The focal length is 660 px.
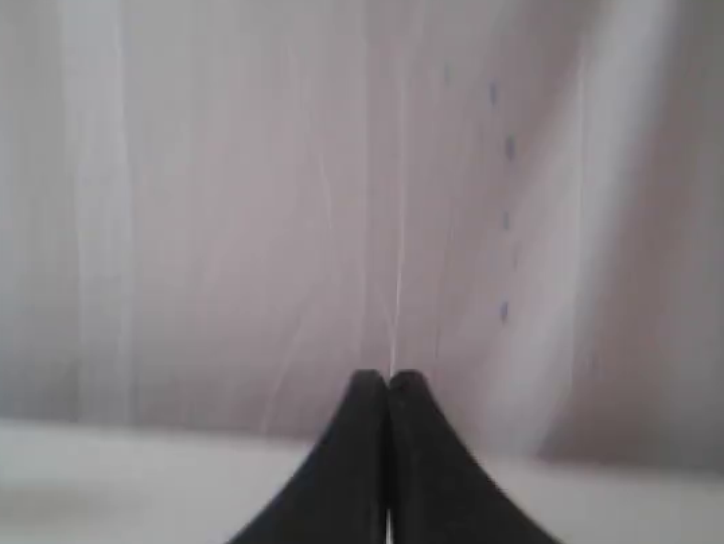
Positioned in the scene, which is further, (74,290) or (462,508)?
(74,290)

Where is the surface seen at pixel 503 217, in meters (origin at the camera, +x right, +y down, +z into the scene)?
(0.169, -0.065, 0.782)

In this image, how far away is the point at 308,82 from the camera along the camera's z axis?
75.5 cm

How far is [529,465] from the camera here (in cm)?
83.7

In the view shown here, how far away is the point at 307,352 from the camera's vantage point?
2.707 ft

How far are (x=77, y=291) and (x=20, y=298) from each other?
0.07 meters

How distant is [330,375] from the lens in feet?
2.72

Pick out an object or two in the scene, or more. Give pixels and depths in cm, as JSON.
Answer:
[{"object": "white curtain", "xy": [220, 191], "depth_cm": 78.8}]

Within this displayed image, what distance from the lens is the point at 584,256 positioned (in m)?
0.78

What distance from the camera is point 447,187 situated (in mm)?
778

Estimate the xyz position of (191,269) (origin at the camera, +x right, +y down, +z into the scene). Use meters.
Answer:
(-0.205, -0.003, 0.807)

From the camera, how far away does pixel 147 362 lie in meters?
0.83

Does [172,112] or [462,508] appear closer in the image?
[462,508]

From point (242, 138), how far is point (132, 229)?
17.2cm

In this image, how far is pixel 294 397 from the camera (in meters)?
0.83

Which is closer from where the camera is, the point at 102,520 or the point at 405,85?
the point at 102,520

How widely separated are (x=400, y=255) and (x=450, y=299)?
8.3cm

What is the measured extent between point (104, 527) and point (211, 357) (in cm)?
27.3
